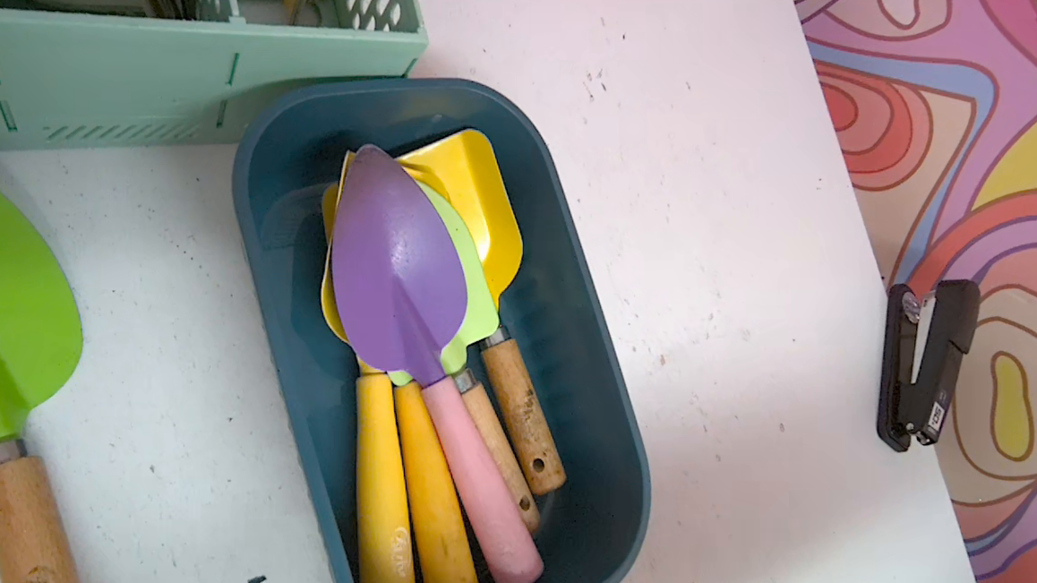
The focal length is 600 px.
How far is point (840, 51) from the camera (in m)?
0.649
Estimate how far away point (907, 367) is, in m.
0.539
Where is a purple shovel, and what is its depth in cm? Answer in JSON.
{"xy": [398, 282], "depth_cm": 28.4}
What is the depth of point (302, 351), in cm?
30.0
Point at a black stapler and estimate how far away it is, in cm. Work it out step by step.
Pixel: (918, 368)
Opposite edges: (919, 441), (934, 289)
Span in pixels = √((934 − 919)² + (441 − 289)²) = 153 px
True span ≈ 13.9 cm
Depth = focal length × true span ÷ span in pixels = 600 × 13.9 ÷ 153 = 54.5 cm
